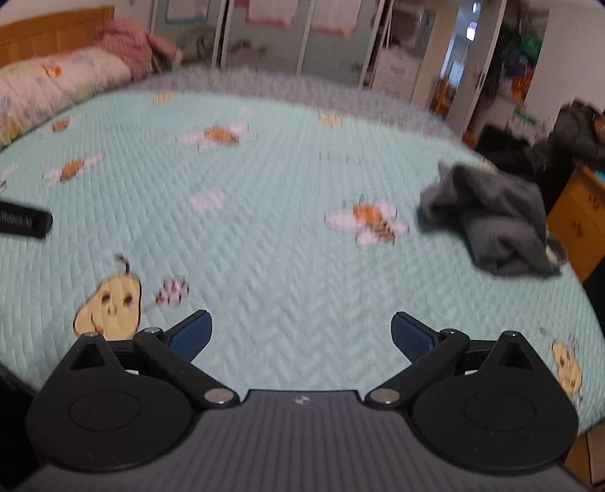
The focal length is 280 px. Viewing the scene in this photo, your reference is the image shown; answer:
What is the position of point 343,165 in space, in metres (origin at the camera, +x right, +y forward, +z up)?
(0.084, 0.582, 0.174)

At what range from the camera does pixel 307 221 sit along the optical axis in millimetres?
406

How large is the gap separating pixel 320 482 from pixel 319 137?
0.722m

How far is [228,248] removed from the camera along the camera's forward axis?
1.105 ft

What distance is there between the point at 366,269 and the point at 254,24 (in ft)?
7.897

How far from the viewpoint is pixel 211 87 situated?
0.961 metres

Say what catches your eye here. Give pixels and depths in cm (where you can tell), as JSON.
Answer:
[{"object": "orange wooden cabinet", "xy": [582, 219]}, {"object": "lit doorway", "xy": [455, 62]}, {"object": "mint-green quilted bedspread", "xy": [287, 265], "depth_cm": 33.4}]

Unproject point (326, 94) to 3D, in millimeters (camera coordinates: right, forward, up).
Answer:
(99, 1128, 682)

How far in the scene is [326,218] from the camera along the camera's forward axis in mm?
422

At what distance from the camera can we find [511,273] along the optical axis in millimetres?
409

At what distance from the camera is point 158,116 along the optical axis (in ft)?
2.145

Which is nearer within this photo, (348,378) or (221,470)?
(221,470)

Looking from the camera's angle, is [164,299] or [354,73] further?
[354,73]

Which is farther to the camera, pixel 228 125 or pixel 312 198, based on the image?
pixel 228 125

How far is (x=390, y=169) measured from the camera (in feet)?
2.034

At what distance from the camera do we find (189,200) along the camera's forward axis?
39.6cm

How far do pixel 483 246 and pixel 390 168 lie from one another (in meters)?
0.314

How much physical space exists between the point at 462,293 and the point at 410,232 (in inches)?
5.28
